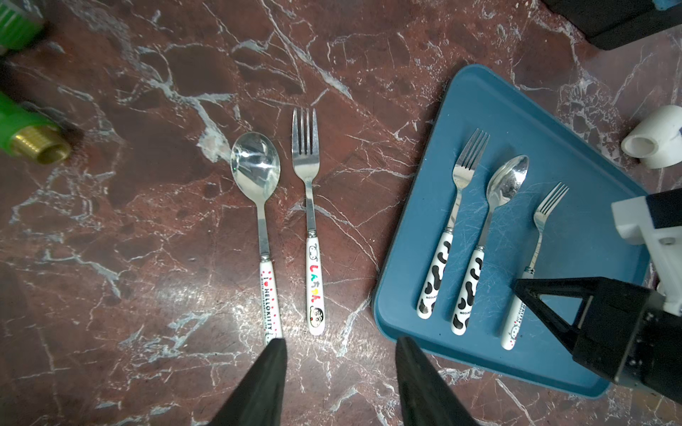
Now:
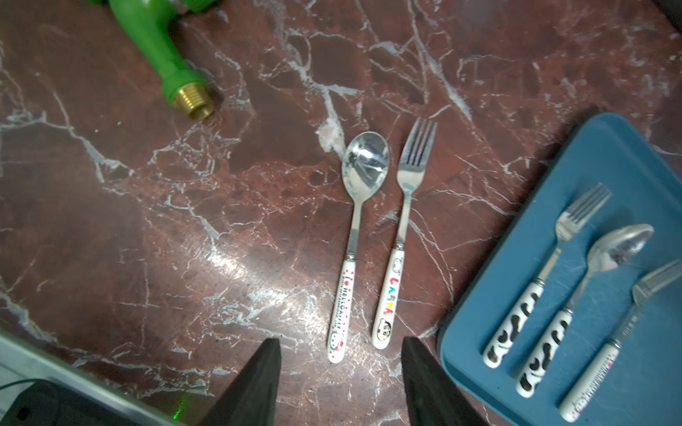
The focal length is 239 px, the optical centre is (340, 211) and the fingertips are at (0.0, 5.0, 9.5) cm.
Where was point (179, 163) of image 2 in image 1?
[49, 213]
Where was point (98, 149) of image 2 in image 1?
out of view
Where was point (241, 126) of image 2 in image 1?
[111, 158]
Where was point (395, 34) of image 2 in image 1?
[255, 31]
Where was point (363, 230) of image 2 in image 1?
[273, 229]
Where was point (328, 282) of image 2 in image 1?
[251, 288]
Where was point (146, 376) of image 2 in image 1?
out of view
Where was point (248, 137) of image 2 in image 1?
[123, 167]
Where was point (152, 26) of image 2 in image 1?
out of view
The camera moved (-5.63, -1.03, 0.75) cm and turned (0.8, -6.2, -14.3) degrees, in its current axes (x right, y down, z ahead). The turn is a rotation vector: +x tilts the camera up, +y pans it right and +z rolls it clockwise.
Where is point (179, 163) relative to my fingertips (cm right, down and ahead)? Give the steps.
Match in image 1: (49, 213)
Lens distortion: small
Corrected for the turn = (49, 213) rotated by (-0.8, 6.2, 14.3) degrees = (113, 155)
Shift in x = 113 - 179 = -66 px
Pixels from centre = 113 - 340 = -227 px
Depth = (focal length * move right - pixels from centre * move ahead) / shift = (239 * (-5.63) - (-227) * 0.75) / (-66) = (-1345.57 - (-170.25)) / (-66) = -1175.32 / (-66) = 17.8 cm
Right of the camera: about -12.0 cm
Down from the camera: about -3.4 cm
Offset = (right, down, depth) - fingertips = (-12.0, -3.4, 17.8) - (0.0, 5.0, 9.5) = (-12.0, -8.4, 8.3) cm
Would the fingertips close on that exact spot? no
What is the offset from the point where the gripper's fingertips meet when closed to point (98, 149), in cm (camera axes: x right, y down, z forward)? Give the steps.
Match in image 1: out of view, so can't triangulate
Depth by eye: about 16.7 cm
Right of the camera: about -17.0 cm
Down from the camera: about -4.1 cm
Offset = (right, down, depth) - fingertips = (-17.0, -4.1, 16.7) - (0.0, 5.0, 9.5) = (-17.0, -9.1, 7.2) cm
Would the fingertips close on that exact spot? no
